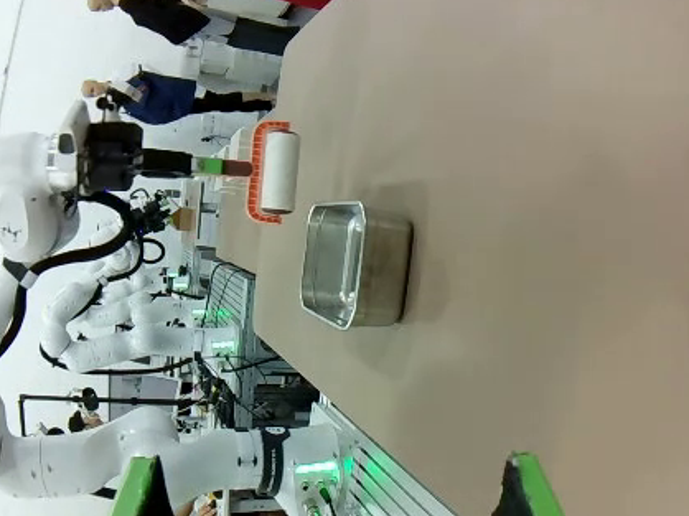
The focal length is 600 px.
Now determine: the spot at pixel column 483, row 343 or the spot at pixel column 297, row 332, which is farther from the camera?

the spot at pixel column 297, row 332

Estimate how far from the lens the spot at pixel column 132, row 45 is.

around 384.2 cm

How far back from the lens is the spot at pixel column 454, row 150?

around 52.6 cm

What's the 3D distance the spot at pixel column 581, row 221 to the spot at pixel column 14, row 292?

around 71.3 cm

